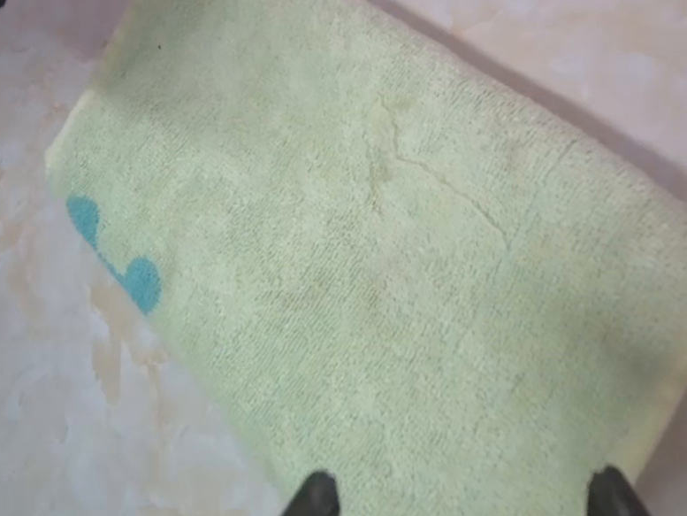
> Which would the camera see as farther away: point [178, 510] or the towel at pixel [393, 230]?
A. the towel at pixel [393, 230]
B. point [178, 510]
B. point [178, 510]
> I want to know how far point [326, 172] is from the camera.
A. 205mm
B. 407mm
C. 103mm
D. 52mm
A. 205mm
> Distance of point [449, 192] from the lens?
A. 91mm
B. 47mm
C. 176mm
C. 176mm
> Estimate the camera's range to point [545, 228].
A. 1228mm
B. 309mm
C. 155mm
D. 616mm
C. 155mm
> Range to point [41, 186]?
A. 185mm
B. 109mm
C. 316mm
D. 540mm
C. 316mm
